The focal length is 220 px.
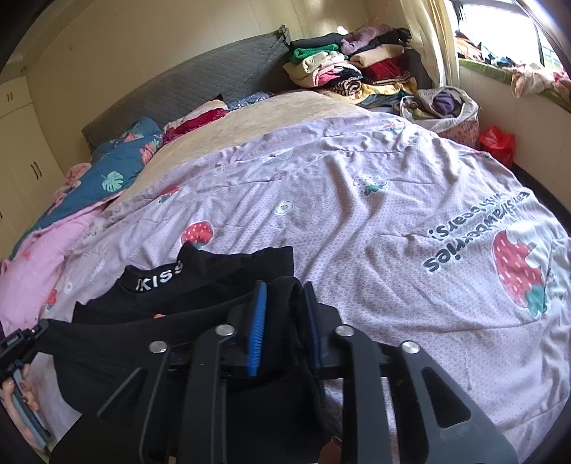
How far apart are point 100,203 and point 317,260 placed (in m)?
0.968

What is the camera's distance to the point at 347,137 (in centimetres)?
45.4

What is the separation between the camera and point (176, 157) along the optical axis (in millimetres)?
871

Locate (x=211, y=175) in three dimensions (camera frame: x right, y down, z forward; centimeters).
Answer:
(-17.4, -14.2, 49.9)

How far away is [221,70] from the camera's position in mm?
1392

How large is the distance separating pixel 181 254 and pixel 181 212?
0.165 metres

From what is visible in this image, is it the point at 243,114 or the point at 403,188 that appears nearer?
the point at 403,188

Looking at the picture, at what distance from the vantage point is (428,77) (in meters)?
0.996

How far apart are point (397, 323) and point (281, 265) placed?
126 millimetres

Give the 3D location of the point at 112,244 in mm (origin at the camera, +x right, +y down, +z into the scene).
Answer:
(-401, 24, 399)

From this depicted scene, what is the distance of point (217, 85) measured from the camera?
1.452 metres

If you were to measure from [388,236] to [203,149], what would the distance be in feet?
2.648

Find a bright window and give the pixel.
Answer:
(500, 21)

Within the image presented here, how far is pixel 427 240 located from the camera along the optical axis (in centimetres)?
20.5

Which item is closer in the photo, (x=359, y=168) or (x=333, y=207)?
(x=333, y=207)

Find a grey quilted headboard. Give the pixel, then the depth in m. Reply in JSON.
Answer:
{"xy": [186, 82], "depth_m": 1.387}

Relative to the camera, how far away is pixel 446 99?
2.768 ft

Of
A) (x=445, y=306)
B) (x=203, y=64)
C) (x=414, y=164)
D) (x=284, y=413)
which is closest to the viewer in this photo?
(x=284, y=413)

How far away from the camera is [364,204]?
0.900 ft

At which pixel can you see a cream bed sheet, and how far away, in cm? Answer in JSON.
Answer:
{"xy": [285, 118], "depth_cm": 78.9}
